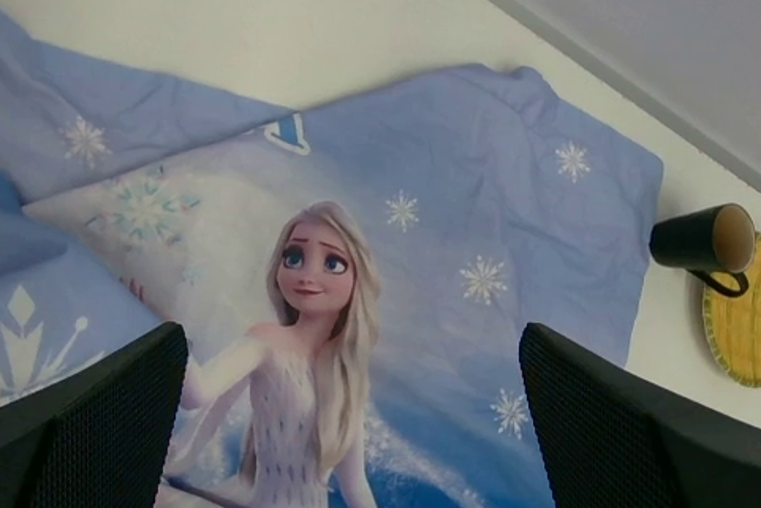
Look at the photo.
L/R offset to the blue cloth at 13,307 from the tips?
Something like 0.170 m left.

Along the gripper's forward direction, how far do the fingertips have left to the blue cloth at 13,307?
0.097 m.

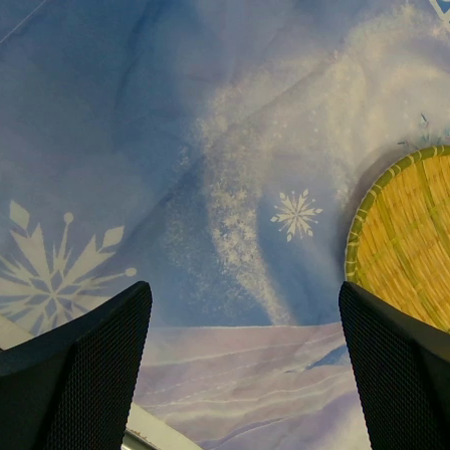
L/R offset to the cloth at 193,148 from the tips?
Something like 0.038 m left.

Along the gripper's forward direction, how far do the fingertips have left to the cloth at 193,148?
0.150 m.

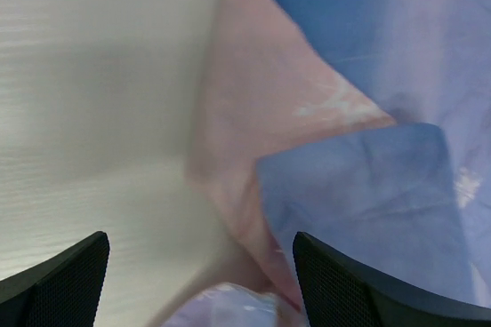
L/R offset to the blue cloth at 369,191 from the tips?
Something like 0.096 m right.

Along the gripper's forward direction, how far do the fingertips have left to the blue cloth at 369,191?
0.049 m.

